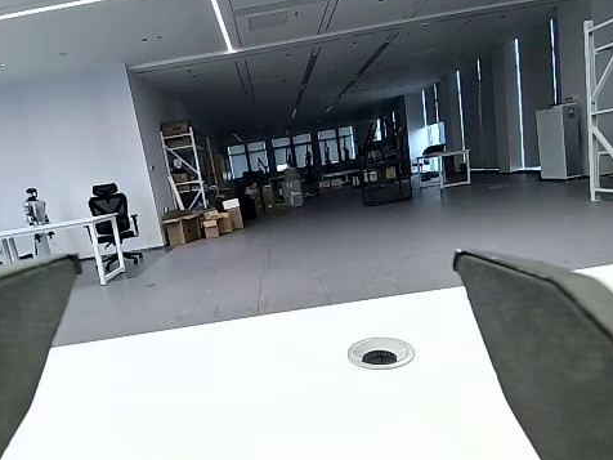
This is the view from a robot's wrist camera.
distance camera to the point at <88, 455> ... 29 cm
the point at <560, 432> depth from viewpoint ... 6 cm
the point at <529, 402>–the point at <16, 405> distance ... 10 cm
the point at <377, 443> camera depth ... 27 cm
the point at <499, 302> camera distance ... 8 cm
est. distance the point at <499, 302> to the point at <88, 455> ... 34 cm
the point at <16, 405> camera depth ... 7 cm
range to the point at <529, 402> ... 7 cm
